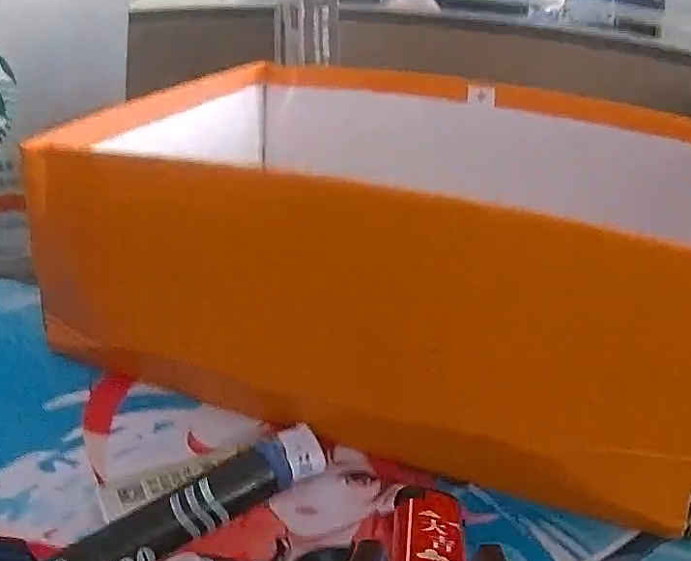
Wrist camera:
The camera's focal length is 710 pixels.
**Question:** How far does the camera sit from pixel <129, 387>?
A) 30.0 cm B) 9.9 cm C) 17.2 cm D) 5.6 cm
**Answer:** A) 30.0 cm

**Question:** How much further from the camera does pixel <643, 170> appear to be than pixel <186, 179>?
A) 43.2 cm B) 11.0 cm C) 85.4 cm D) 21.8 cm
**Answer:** B) 11.0 cm

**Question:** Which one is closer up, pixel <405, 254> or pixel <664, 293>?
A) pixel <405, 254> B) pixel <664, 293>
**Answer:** B) pixel <664, 293>

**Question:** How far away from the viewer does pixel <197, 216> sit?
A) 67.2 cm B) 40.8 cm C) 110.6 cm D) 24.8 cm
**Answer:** D) 24.8 cm

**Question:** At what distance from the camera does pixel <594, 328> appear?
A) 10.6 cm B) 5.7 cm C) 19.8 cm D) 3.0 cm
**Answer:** C) 19.8 cm

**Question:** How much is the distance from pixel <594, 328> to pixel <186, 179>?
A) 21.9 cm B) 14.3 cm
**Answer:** B) 14.3 cm

